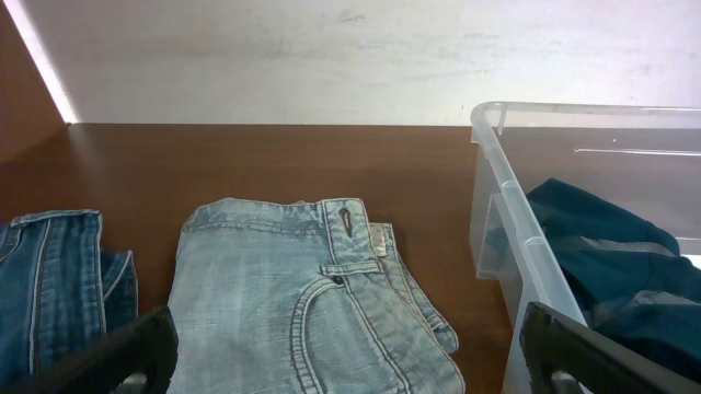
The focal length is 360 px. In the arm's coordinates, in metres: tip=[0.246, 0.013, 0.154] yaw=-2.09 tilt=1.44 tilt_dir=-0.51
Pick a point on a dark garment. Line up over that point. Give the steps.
Dark garment: at (633, 282)
Going straight down, the gripper lands: below the picture
Gap right in the picture ≈ 0.179 m
Gap up in the picture ≈ 0.096 m
Picture right, in the arm's axes = (cos(yaw), sin(yaw)) = (cos(-2.09), sin(-2.09)) = (-0.496, -0.868)
Picture up, in the arm's axes = (-sin(yaw), cos(yaw)) = (0.868, -0.496)
Move = gap right · picture right + gap up · picture up = 0.179 · (-0.496, -0.868) + 0.096 · (0.868, -0.496) = (-0.005, -0.203) m
Goal = tip + move = (0.246, 0.013) + (-0.005, -0.203) = (0.241, -0.190) m
Length of the move = √((-0.005)² + (-0.203)²) = 0.203 m
Lined up already (within 0.02 m)? 0.203 ≥ 0.02, so no
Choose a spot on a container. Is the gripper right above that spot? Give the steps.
Container: at (621, 151)
Going straight down, the gripper lands: below the picture
Gap right in the picture ≈ 0.243 m
Gap up in the picture ≈ 0.229 m
Picture right, in the arm's axes = (cos(yaw), sin(yaw)) = (cos(-2.09), sin(-2.09)) = (-0.496, -0.868)
Picture up, in the arm's axes = (-sin(yaw), cos(yaw)) = (0.868, -0.496)
Move = gap right · picture right + gap up · picture up = 0.243 · (-0.496, -0.868) + 0.229 · (0.868, -0.496) = (0.078, -0.325) m
Goal = tip + move = (0.246, 0.013) + (0.078, -0.325) = (0.324, -0.312) m
Length of the move = √(0.078² + (-0.325)²) = 0.334 m
Lined up (within 0.02 m)? 0.334 ≥ 0.02, so no
